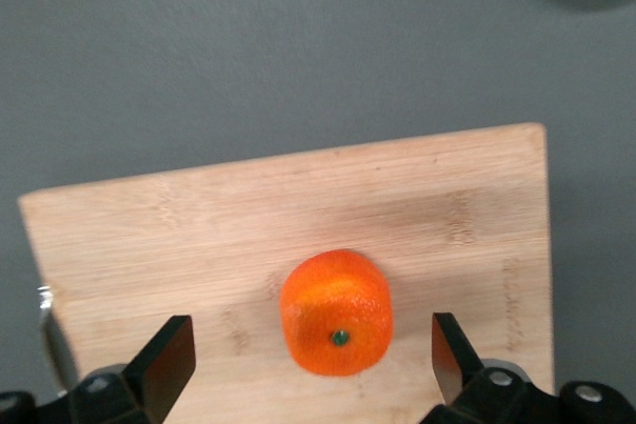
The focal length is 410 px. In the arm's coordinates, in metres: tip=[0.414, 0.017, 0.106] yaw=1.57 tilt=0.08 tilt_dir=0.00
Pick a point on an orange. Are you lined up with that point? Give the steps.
Orange: at (335, 297)
Where the gripper would land: (321, 283)
Gap right in the picture: about 0.008 m
Gap up in the picture: about -0.005 m
Picture right, in the arm's axes = (cos(yaw), sin(yaw)) = (cos(1.57), sin(1.57)) = (0.001, 1.000)
Picture up, in the arm's axes = (-sin(yaw), cos(yaw)) = (-1.000, 0.001)
Move = gap right * picture right + gap up * picture up = 0.008 * (0.001, 1.000) + (-0.005) * (-1.000, 0.001) = (0.005, 0.008) m
Target = tip + move = (0.414, 0.017) + (0.005, 0.008) = (0.419, 0.025) m
Length of the move = sqrt(0.005^2 + 0.008^2) = 0.009 m
Lined up (within 0.02 m)? 0.009 < 0.02, so yes
